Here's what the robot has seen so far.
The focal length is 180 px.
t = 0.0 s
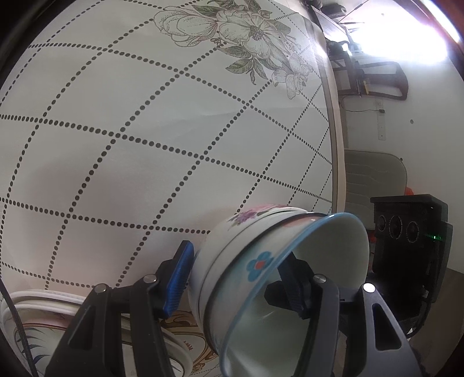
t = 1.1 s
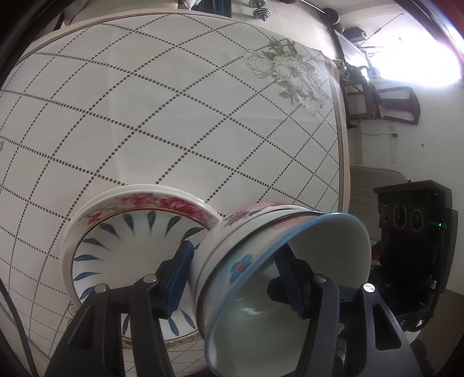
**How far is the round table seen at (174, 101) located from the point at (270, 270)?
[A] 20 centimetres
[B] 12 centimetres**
A

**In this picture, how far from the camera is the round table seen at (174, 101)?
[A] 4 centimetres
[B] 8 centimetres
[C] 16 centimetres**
C

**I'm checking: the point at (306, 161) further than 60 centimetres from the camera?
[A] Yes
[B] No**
B

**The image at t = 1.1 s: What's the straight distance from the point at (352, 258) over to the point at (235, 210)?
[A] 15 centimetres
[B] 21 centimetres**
A

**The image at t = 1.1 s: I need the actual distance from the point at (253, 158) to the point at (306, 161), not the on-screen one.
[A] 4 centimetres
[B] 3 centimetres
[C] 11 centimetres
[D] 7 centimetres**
C

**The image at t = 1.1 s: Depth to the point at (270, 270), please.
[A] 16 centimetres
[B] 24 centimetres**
A

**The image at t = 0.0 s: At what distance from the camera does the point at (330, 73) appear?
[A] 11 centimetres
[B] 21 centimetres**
B

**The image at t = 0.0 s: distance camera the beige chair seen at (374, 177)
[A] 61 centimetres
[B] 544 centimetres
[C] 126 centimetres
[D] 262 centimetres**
A

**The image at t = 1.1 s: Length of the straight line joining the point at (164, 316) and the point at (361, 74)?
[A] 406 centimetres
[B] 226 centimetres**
B

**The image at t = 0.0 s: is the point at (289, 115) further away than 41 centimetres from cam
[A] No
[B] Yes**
A

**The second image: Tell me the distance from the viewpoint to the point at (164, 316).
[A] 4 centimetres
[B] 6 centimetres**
B

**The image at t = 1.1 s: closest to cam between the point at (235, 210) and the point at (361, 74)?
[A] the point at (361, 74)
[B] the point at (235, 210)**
B

